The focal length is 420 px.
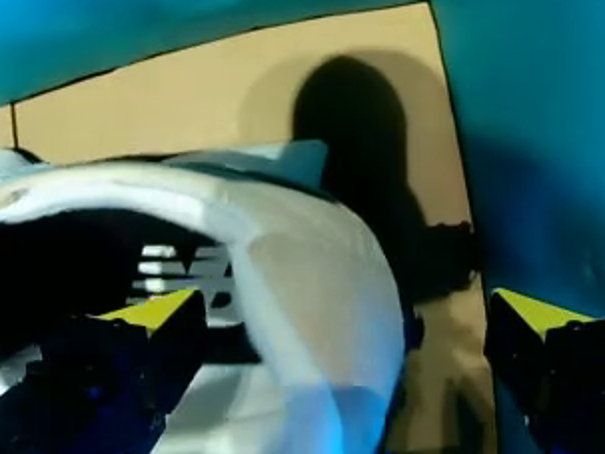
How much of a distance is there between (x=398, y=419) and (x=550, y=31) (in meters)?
0.185

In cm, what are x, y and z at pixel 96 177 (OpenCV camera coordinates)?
(-4.9, -1.0, 9.1)

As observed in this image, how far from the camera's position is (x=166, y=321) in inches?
3.65

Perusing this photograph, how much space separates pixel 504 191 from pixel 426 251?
49mm

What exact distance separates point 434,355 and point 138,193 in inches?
6.14

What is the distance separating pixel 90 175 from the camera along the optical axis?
0.091 meters

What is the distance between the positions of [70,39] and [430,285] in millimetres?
179

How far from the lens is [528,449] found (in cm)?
16.0

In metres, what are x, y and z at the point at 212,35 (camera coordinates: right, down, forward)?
(-0.039, -0.077, 0.158)

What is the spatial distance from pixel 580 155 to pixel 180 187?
9.9cm

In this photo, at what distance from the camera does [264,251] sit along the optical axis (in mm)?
78

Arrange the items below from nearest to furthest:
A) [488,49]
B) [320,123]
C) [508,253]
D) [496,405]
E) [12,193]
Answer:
[12,193] → [488,49] → [508,253] → [320,123] → [496,405]

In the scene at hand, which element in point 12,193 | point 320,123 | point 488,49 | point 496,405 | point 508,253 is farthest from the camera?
point 496,405

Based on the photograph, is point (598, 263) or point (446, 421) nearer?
point (598, 263)

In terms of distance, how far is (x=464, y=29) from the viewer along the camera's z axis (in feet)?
0.446

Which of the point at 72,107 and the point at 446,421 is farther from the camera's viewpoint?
the point at 446,421

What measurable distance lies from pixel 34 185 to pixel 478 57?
0.146 metres

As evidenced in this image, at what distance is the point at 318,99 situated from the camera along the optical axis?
0.170 m

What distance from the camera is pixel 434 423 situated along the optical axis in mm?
197

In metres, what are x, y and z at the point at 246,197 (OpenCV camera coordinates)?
(-0.012, -0.006, 0.090)

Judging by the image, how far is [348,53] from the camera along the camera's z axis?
167mm

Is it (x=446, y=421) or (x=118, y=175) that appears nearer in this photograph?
(x=118, y=175)

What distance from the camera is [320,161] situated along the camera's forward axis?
17.3 centimetres
